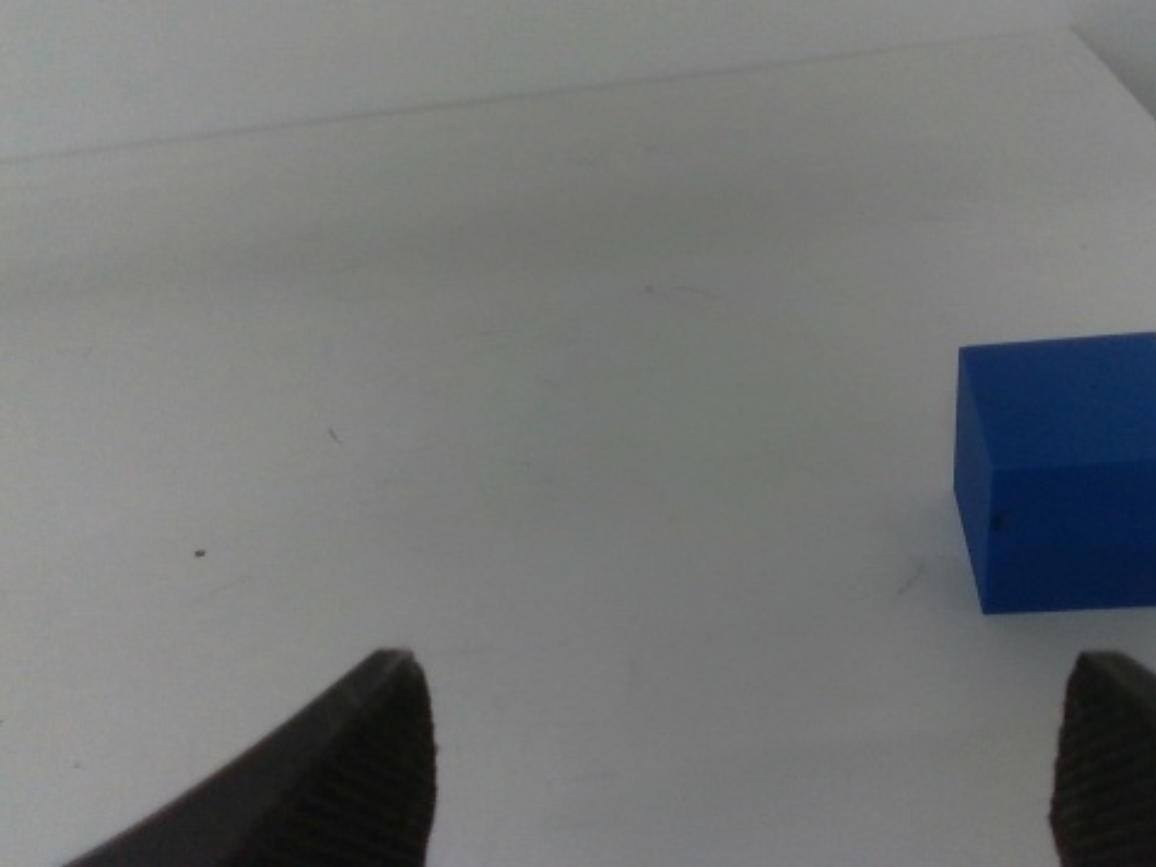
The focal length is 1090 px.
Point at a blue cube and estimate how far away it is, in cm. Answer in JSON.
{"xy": [1082, 470], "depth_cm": 25.5}
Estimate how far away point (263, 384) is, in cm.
41.3
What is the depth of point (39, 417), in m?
0.411
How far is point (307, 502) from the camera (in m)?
0.356
